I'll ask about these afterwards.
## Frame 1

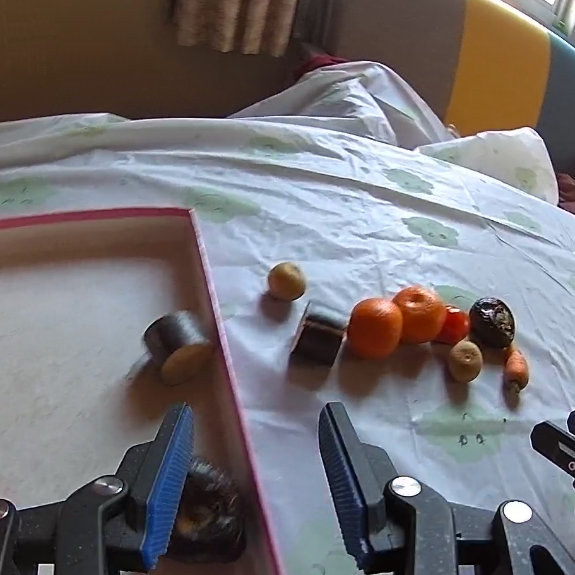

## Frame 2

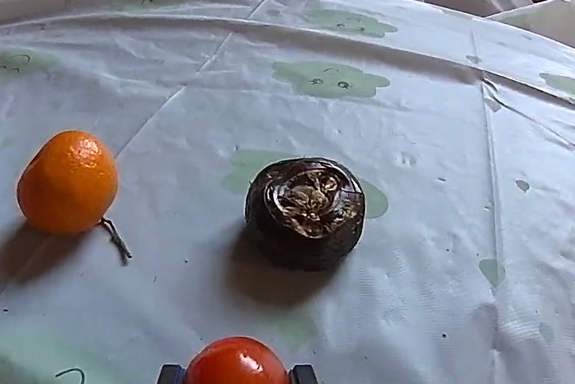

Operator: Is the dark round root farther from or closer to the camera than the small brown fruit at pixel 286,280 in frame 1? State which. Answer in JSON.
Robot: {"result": "closer"}
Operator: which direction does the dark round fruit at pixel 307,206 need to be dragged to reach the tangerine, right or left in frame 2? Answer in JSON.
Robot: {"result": "left"}
